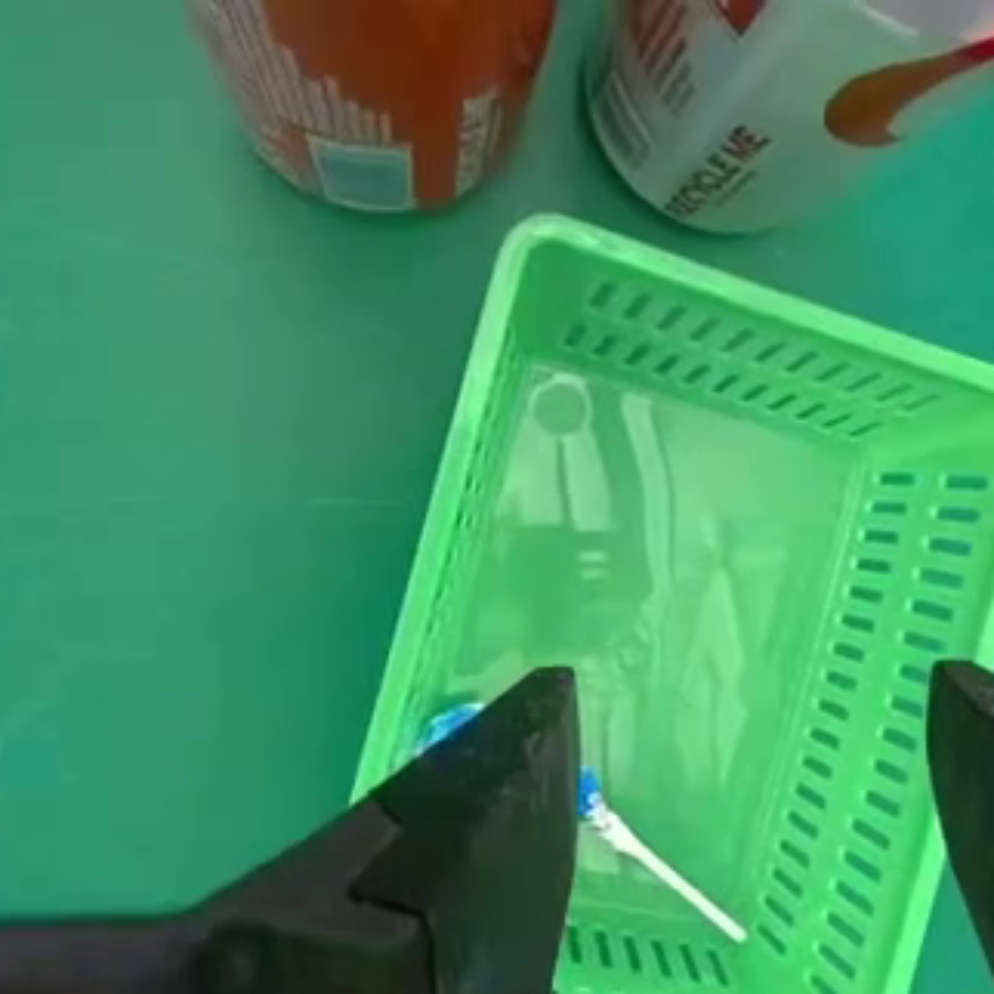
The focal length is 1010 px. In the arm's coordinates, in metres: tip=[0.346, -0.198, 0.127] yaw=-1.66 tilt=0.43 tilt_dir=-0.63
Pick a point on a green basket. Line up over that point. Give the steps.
Green basket: at (730, 523)
Going straight down, the gripper lands at: (567, 637)
Gap right in the picture ≈ 0.039 m
Gap up in the picture ≈ 0.027 m
Picture right, in the arm's axes = (cos(yaw), sin(yaw)) = (cos(-1.66), sin(-1.66)) = (-0.089, -0.996)
Picture up, in the arm's axes = (-sin(yaw), cos(yaw)) = (0.996, -0.089)
Move = gap right × picture right + gap up × picture up = 0.039 × (-0.089, -0.996) + 0.027 × (0.996, -0.089) = (0.023, -0.041) m
Target = tip + move = (0.346, -0.198) + (0.023, -0.041) = (0.369, -0.239) m
Distance to move = √(0.023² + (-0.041)²) = 0.047 m
Lined up before the move (within 0.02 m)? 0.047 ≥ 0.02, so no
